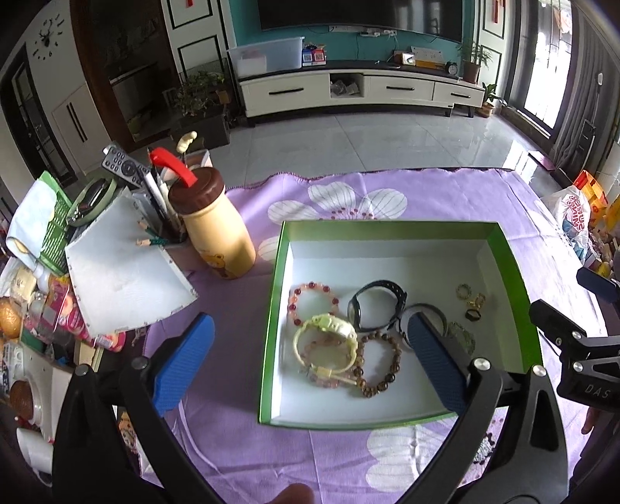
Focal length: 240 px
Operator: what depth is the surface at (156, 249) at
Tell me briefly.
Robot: Close to 26.3 cm.
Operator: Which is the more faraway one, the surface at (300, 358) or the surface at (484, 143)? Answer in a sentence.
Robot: The surface at (484, 143) is further away.
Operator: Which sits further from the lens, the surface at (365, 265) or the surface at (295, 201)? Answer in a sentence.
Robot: That's the surface at (295, 201).
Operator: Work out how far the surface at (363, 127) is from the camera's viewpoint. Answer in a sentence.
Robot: It's about 144.2 cm away.
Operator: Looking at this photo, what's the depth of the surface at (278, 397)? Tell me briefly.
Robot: Close to 20.0 cm.
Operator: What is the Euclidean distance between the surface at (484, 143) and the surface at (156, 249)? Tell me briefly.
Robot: 206.5 cm or so.
